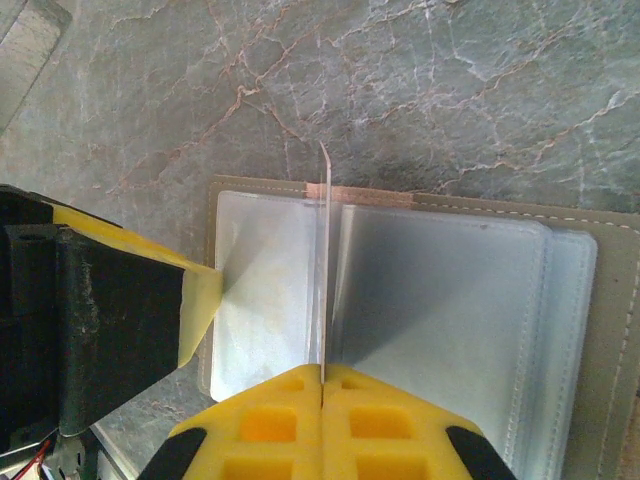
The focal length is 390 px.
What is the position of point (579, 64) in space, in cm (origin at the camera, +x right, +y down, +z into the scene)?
(6.1, -4.1, 9.2)

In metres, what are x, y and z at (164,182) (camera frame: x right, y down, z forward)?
(-0.088, -0.030, 0.216)

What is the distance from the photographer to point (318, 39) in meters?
0.142

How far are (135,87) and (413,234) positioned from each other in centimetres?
20.6

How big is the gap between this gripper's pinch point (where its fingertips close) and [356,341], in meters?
0.028

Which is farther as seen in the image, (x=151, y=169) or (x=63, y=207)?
(x=151, y=169)

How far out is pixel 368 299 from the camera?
0.117 m

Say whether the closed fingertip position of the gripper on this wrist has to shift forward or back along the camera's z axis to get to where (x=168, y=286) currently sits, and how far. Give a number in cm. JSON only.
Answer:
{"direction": "forward", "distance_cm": 3.4}

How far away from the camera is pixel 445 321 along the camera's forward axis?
10.1 centimetres

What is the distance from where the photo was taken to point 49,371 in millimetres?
112

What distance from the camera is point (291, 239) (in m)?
0.141

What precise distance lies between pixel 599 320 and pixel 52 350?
0.145 meters

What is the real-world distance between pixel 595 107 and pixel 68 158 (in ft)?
1.137

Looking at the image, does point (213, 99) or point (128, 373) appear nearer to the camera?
point (128, 373)

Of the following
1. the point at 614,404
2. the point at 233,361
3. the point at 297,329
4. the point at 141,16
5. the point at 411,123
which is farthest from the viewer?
the point at 141,16

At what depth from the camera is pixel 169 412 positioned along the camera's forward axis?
226 mm

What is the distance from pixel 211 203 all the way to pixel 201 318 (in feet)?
0.211

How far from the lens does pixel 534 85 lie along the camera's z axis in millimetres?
98

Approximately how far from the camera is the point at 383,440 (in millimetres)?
61

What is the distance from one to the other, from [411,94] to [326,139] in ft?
0.115

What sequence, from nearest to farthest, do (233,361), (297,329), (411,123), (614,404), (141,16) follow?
(614,404) → (411,123) → (297,329) → (233,361) → (141,16)

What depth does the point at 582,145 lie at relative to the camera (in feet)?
0.303

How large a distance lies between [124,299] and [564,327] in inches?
4.66

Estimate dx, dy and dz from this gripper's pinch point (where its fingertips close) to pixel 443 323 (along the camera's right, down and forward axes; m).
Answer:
(0.031, -0.013, 0.008)

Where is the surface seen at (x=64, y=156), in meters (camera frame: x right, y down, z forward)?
(-0.211, -0.065, 0.315)

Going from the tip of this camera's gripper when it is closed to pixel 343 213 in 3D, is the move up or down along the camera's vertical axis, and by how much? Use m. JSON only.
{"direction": "up", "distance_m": 0.043}

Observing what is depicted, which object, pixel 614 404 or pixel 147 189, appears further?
pixel 147 189
